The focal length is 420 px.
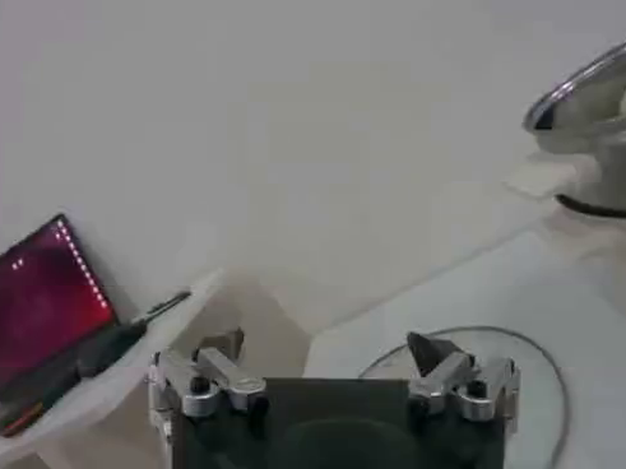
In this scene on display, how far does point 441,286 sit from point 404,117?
0.277m

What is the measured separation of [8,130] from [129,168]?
0.826 feet

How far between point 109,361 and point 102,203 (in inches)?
13.58

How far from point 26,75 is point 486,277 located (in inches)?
33.73

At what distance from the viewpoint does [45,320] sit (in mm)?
841

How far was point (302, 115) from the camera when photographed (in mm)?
684

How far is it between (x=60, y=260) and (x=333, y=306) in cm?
54.5

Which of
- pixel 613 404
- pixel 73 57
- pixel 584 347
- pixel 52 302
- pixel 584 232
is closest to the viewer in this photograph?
pixel 584 232

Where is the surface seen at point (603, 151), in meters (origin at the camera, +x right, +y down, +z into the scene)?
(0.186, -0.053, 0.271)

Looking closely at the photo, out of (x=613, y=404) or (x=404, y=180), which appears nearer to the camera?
(x=613, y=404)

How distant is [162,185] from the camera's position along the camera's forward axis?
76.3 cm

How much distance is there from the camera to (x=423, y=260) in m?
0.730

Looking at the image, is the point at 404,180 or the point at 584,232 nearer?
the point at 584,232

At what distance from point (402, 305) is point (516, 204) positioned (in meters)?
0.245

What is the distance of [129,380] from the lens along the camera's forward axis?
471 millimetres

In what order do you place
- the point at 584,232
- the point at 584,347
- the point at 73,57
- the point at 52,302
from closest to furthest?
the point at 584,232, the point at 584,347, the point at 73,57, the point at 52,302

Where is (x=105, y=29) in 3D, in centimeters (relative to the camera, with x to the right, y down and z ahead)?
(-34.8, -34.3, 69.4)

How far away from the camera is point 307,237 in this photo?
749 mm

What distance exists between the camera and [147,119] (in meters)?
0.729

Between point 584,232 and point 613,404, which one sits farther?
point 613,404

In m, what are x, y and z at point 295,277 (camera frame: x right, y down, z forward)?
(-0.033, 0.079, 0.778)

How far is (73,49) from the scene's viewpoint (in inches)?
28.05

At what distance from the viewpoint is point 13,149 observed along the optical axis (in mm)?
789
